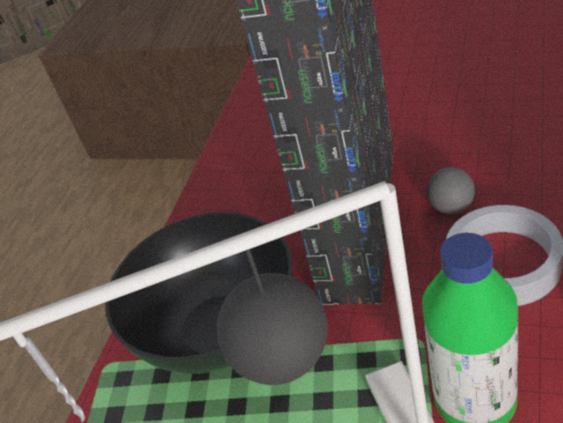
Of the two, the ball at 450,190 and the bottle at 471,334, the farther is the ball.
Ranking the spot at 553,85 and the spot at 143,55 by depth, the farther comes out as the spot at 143,55.
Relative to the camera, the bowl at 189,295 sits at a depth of 0.666 m.
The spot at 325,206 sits 0.332 m from the camera.
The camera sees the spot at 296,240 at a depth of 0.700 m.
